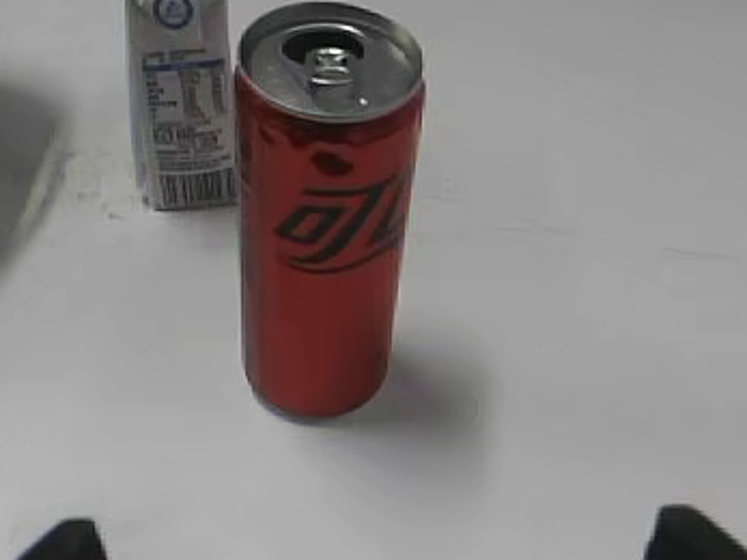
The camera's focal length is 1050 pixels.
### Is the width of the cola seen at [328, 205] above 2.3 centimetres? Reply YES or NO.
YES.

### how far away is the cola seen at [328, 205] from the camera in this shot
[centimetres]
It's roughly 29.9 centimetres from the lens.

